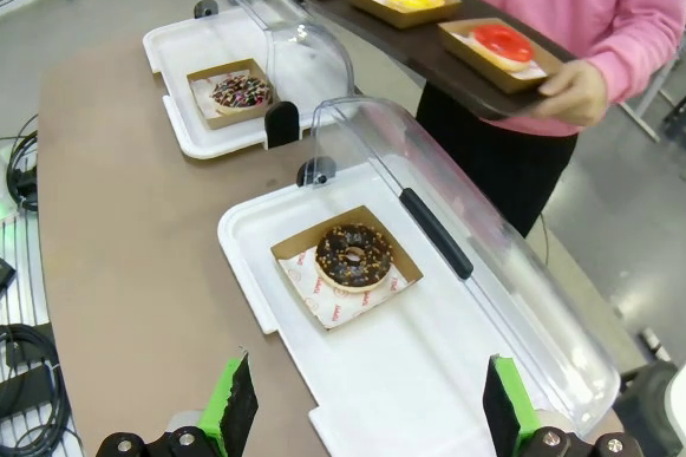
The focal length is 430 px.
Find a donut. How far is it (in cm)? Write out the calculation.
Location: (353, 254)
Edge pixels: (315, 258), (391, 258)
Apparent size = 391 − 315 = 76 px
True size ≈ 9.2 cm
Distance from the camera = focal length × true size ÷ apparent size = 430 × 9.2 ÷ 76 = 52.1 cm
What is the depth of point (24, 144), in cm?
71.8
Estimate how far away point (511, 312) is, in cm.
32.5
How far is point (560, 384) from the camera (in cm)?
30.6
